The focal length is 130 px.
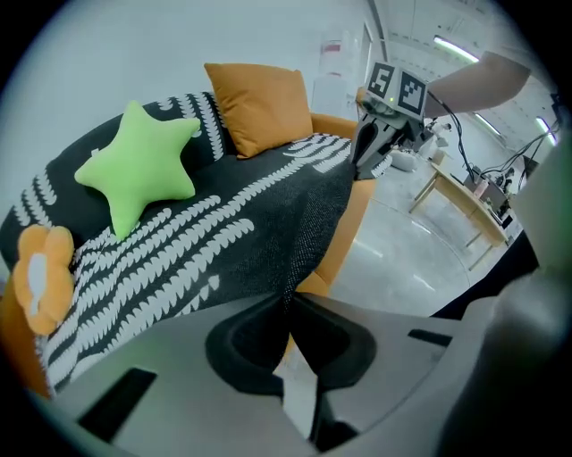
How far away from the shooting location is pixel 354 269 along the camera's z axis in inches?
25.68

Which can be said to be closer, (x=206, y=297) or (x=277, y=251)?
(x=206, y=297)

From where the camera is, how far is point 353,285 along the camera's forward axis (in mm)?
597

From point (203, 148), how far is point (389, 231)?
117.0 centimetres

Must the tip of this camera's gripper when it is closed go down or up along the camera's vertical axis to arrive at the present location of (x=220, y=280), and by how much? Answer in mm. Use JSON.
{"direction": "down", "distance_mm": 29}

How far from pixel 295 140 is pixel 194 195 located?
55.1 cm

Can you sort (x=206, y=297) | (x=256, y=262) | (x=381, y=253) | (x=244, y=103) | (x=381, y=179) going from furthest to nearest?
(x=381, y=179)
(x=381, y=253)
(x=244, y=103)
(x=256, y=262)
(x=206, y=297)

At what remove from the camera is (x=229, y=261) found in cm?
21.0

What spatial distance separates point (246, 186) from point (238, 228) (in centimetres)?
15.5

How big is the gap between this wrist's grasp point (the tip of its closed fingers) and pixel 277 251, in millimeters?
132

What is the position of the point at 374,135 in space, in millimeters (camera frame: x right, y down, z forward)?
(163, -166, 191)

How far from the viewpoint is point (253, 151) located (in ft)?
1.522

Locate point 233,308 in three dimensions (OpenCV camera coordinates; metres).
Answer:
(-0.030, 0.049, 0.071)

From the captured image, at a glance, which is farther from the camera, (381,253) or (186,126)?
(381,253)

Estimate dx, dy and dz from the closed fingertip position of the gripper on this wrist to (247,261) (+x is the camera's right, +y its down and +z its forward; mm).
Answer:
(-70, 5, 106)

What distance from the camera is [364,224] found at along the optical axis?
0.862 metres

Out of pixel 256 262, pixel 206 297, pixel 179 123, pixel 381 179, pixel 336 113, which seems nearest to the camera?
pixel 206 297

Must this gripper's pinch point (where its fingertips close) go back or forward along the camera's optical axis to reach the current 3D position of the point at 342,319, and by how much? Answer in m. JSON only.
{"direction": "back", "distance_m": 0.047}

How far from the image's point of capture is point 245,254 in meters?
0.224

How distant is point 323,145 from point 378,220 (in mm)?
684

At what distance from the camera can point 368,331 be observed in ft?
0.161

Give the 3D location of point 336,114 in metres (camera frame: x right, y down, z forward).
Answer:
(0.415, -0.905, 0.871)

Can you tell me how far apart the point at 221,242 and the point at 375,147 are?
1.055ft

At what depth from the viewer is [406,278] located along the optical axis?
602mm

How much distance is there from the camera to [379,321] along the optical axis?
54 mm

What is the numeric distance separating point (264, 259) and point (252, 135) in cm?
44.7
